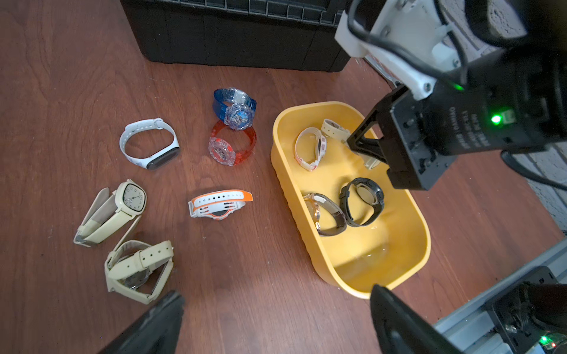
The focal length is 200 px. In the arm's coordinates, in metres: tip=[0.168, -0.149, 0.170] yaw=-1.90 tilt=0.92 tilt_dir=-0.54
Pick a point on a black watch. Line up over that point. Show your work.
Black watch: pixel (369, 191)
Going straight down, the gripper lands at: (244, 282)
Offset right in the picture ≈ 0.177 m
Offset up in the picture ≈ 0.115 m
Picture right, in the arm's axes = (cos(yaw), sin(yaw)) = (cos(-1.90), sin(-1.90)) = (-0.323, -0.946)
Picture up, in the arm's axes = (-sin(yaw), cos(yaw)) = (0.946, -0.323)
Move = offset right × picture right + offset up × picture up = 0.177 × (-0.323, -0.946) + 0.115 × (0.946, -0.323) = (0.052, -0.205) m
Target = tip + move = (0.168, -0.149) + (0.052, -0.205) = (0.220, -0.354) m
Length of the move = √(0.052² + (-0.205)²) = 0.211 m
Lined up before the move (within 0.02 m)? 0.211 ≥ 0.02, so no
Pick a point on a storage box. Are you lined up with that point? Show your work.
Storage box: pixel (376, 253)
Going straight down, the gripper lands at: (244, 282)
Offset right in the picture ≈ 0.190 m
Offset up in the picture ≈ 0.033 m
Picture right, in the arm's axes = (cos(yaw), sin(yaw)) = (cos(-1.90), sin(-1.90)) = (-0.323, -0.946)
Picture up, in the arm's axes = (-sin(yaw), cos(yaw)) = (0.946, -0.323)
Move = offset right × picture right + offset up × picture up = 0.190 × (-0.323, -0.946) + 0.033 × (0.946, -0.323) = (-0.030, -0.190) m
Target = tip + move = (0.168, -0.149) + (-0.030, -0.190) = (0.138, -0.339) m
Length of the move = √((-0.030)² + (-0.190)²) = 0.192 m
Lined up (within 0.02 m)? 0.192 ≥ 0.02, so no
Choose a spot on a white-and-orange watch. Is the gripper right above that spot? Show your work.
White-and-orange watch: pixel (215, 205)
Going straight down, the gripper lands at: (244, 282)
Offset right in the picture ≈ -0.042 m
Offset up in the picture ≈ 0.077 m
Picture right, in the arm's axes = (cos(yaw), sin(yaw)) = (cos(-1.90), sin(-1.90)) = (-0.323, -0.946)
Picture up, in the arm's axes = (-sin(yaw), cos(yaw)) = (0.946, -0.323)
Move = offset right × picture right + offset up × picture up = -0.042 × (-0.323, -0.946) + 0.077 × (0.946, -0.323) = (0.086, 0.015) m
Target = tip + move = (0.168, -0.149) + (0.086, 0.015) = (0.254, -0.134) m
Length of the move = √(0.086² + 0.015²) = 0.087 m
Lined up (within 0.02 m)? 0.087 ≥ 0.02, so no
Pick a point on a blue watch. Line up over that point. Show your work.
Blue watch: pixel (237, 116)
Going straight down, the gripper lands at: (244, 282)
Offset right in the picture ≈ -0.028 m
Offset up in the picture ≈ 0.196 m
Picture right, in the arm's axes = (cos(yaw), sin(yaw)) = (cos(-1.90), sin(-1.90)) = (-0.323, -0.946)
Picture up, in the arm's axes = (-sin(yaw), cos(yaw)) = (0.946, -0.323)
Move = offset right × picture right + offset up × picture up = -0.028 × (-0.323, -0.946) + 0.196 × (0.946, -0.323) = (0.194, -0.037) m
Target = tip + move = (0.168, -0.149) + (0.194, -0.037) = (0.362, -0.186) m
Length of the move = √(0.194² + (-0.037)²) = 0.197 m
Lined up before the move (within 0.02 m)? 0.197 ≥ 0.02, so no
